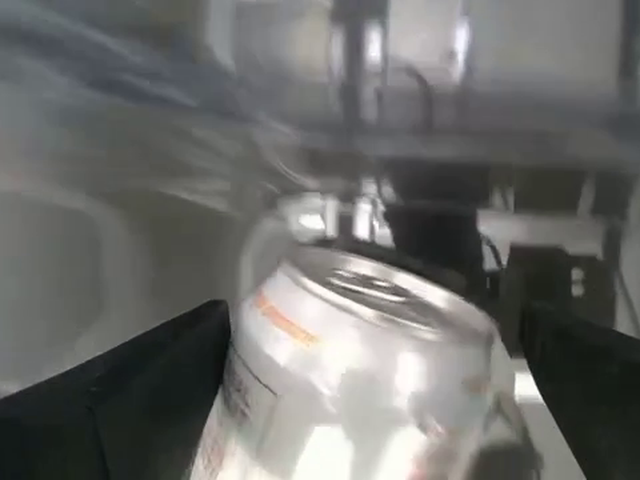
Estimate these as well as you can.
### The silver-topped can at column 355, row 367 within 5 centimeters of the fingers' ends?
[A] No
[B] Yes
B

